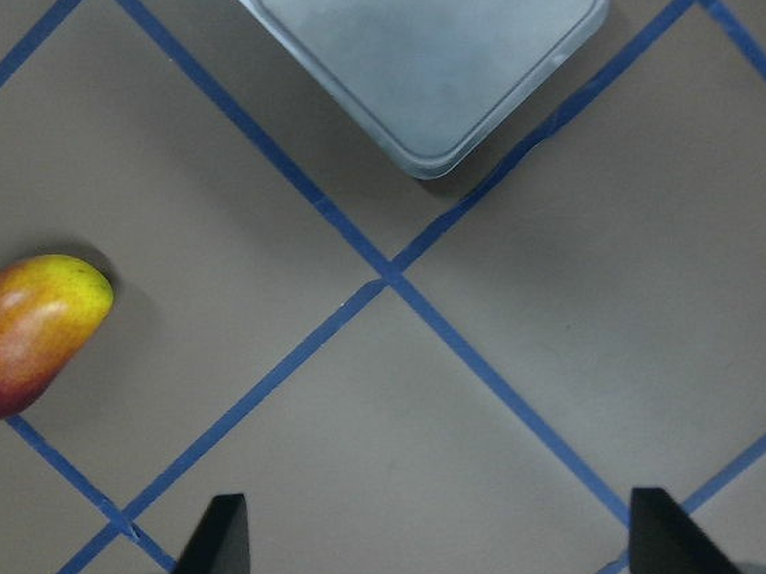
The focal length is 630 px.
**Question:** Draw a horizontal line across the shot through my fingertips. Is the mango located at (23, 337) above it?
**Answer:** yes

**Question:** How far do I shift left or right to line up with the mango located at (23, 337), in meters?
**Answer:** left 0.21 m

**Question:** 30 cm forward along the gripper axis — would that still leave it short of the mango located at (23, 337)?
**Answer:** no

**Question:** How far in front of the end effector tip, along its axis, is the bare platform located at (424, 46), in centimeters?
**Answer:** 18 cm

